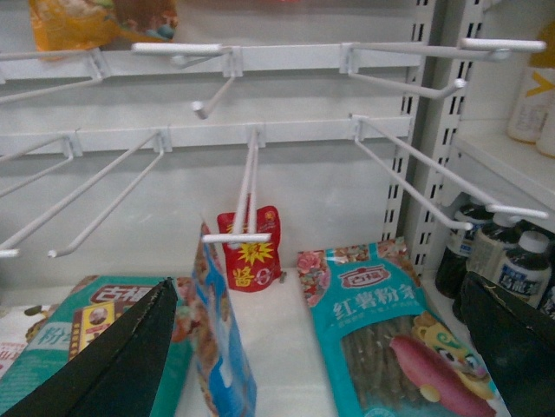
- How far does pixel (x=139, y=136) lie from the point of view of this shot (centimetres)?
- Maybe 46.5cm.
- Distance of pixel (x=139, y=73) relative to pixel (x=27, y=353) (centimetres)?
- About 37.1cm, straight-line.
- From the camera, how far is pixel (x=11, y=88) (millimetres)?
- 445mm, roughly.
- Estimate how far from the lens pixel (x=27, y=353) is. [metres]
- 0.425m.
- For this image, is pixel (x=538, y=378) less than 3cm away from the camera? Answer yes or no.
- no
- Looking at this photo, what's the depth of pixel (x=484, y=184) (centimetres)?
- Around 48.2cm.
